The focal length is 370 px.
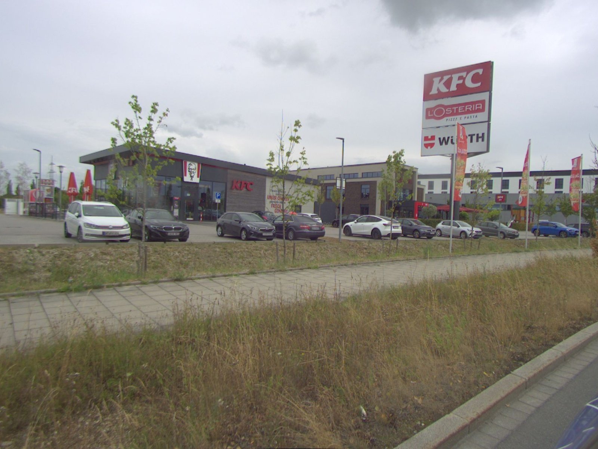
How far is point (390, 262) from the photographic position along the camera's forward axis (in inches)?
429

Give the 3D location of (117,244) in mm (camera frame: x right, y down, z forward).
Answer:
(-7064, 733, 14511)

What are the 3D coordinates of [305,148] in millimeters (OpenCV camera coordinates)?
(234, -2641, 13413)

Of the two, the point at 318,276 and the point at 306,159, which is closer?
the point at 318,276

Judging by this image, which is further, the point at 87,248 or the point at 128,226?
the point at 128,226

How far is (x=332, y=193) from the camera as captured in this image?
4545 centimetres

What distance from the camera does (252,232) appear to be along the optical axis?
19.0m

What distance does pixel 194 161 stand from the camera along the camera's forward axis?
3661cm

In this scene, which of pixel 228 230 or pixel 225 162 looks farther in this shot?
pixel 225 162

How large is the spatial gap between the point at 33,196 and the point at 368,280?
4004 cm

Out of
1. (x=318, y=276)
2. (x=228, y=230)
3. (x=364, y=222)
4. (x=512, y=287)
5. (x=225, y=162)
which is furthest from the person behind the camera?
(x=225, y=162)

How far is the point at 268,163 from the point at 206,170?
25483 millimetres

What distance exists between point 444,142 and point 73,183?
42111mm

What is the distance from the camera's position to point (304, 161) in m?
13.5

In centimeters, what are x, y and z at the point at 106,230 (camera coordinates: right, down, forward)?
(-747, 21, 1443)

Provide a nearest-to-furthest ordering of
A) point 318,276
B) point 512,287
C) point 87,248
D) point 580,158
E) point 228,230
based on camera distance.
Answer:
point 512,287
point 318,276
point 87,248
point 228,230
point 580,158

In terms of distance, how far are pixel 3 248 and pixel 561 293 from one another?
50.9 feet

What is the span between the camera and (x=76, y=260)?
12658 millimetres

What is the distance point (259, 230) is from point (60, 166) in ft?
65.4

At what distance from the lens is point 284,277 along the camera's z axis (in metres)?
7.91

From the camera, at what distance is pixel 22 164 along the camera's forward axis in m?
71.3

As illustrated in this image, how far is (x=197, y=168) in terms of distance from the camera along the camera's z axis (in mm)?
36849

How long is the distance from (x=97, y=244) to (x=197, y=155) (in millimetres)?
23921
